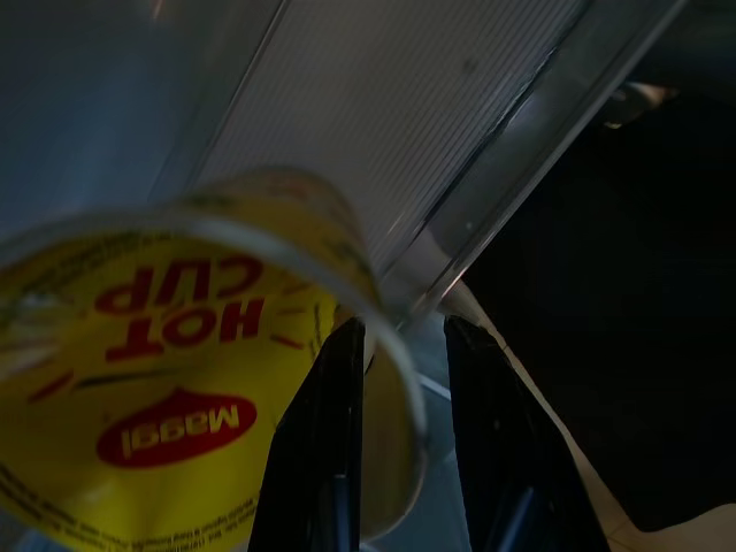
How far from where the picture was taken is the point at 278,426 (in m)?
0.076

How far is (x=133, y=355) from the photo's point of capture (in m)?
0.114

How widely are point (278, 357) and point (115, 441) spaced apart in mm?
44

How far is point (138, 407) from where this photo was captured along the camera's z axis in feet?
0.374

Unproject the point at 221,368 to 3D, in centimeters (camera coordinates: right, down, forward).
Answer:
(-3.9, 2.5, 12.4)

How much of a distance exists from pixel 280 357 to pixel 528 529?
0.268 feet

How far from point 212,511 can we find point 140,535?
0.017m

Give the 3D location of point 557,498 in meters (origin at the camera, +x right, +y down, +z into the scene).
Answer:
(0.026, 0.031, 0.063)

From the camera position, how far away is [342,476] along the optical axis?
69 millimetres

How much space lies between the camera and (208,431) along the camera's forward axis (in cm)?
11.8

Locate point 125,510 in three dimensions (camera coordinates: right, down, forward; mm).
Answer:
(-57, 55, 108)

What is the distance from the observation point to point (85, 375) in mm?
109

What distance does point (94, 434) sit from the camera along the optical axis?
0.358ft

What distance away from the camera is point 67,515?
3.95 inches

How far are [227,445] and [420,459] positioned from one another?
0.168 ft

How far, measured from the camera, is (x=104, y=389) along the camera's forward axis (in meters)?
0.111

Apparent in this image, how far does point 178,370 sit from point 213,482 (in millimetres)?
30

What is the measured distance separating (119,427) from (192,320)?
3.1 centimetres
